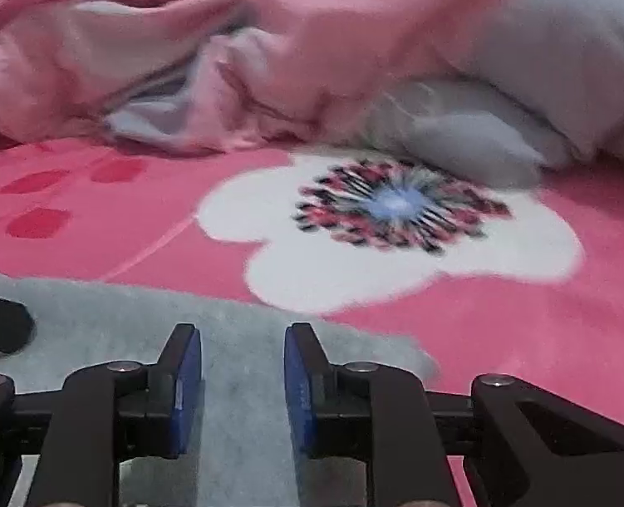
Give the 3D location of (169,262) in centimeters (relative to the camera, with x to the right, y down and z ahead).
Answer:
(-8.1, 0.6, 34.9)

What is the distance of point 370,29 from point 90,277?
250mm

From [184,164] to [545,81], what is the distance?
10.94 inches

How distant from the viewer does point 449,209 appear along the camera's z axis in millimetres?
382

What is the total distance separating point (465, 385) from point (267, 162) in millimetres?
281

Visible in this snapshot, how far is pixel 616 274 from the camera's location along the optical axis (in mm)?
302

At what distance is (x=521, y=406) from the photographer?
8.7 centimetres

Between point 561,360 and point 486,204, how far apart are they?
0.16 meters

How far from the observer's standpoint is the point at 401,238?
0.35 m

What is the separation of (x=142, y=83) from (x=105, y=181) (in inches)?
4.10

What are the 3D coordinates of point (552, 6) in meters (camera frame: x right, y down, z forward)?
(0.151, -0.146, 0.338)

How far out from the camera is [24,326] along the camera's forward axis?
0.597 ft

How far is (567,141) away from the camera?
0.39 meters

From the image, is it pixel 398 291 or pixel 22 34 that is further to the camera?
pixel 22 34

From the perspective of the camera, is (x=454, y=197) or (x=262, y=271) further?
(x=454, y=197)

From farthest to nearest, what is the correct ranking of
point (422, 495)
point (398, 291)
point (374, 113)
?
point (374, 113) → point (398, 291) → point (422, 495)

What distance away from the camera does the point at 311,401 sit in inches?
3.94

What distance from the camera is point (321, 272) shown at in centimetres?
32.7

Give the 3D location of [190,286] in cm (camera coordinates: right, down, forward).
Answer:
(-6.4, 1.8, 32.4)

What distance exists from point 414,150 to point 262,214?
0.12 meters

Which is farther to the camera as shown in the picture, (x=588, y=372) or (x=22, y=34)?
(x=22, y=34)

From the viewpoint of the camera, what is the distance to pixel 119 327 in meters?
0.16

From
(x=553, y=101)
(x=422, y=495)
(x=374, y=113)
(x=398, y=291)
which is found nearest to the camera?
(x=422, y=495)
